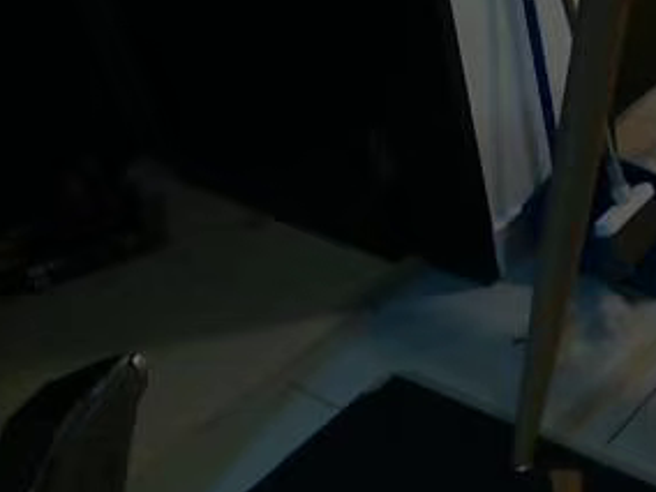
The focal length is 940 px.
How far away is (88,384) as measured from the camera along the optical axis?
0.150 meters

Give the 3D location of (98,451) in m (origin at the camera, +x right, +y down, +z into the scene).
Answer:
(-0.026, 0.023, 0.105)

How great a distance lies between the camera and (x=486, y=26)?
1.358m

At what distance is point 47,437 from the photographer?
0.092 metres

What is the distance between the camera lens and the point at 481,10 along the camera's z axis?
1.346 metres

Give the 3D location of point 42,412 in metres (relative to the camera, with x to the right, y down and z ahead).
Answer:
(-0.045, 0.026, 0.149)

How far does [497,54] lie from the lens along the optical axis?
1.391 metres

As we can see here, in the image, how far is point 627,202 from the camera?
1431 millimetres

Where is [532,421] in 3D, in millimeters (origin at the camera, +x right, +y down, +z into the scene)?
(247, 211, 1128)

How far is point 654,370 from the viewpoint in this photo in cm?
126.8

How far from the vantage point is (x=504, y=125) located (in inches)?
56.73

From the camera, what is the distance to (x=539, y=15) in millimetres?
1406
